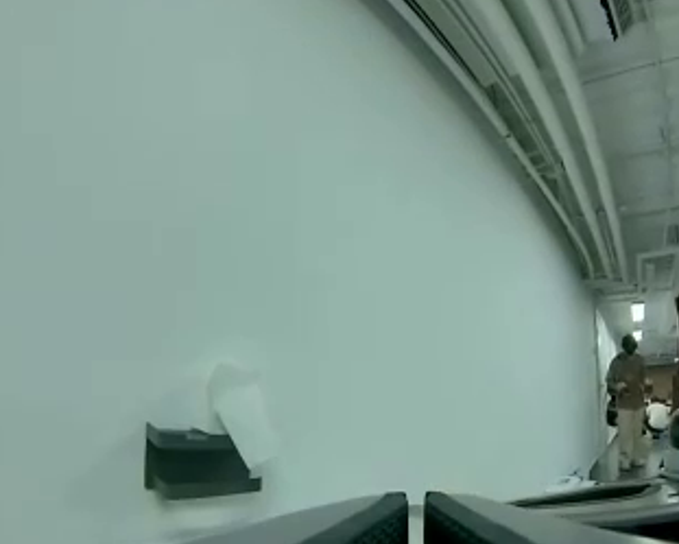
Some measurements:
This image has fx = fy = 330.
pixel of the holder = (199, 462)
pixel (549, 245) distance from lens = 2.17 metres
